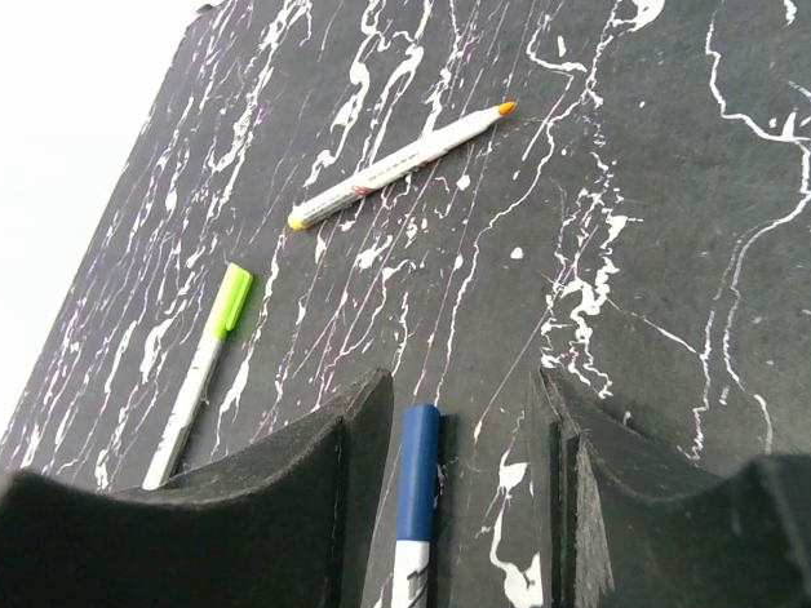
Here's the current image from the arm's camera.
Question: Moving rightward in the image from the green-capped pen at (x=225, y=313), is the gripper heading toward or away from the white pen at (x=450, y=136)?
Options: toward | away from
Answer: toward

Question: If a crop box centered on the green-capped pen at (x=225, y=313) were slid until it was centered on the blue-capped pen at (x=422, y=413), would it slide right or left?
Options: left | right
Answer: right

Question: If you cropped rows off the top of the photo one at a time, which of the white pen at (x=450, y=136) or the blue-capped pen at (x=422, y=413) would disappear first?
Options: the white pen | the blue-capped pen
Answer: the white pen

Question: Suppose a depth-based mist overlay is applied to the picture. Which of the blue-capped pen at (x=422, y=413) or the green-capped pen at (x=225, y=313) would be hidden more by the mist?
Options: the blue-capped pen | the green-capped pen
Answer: the green-capped pen

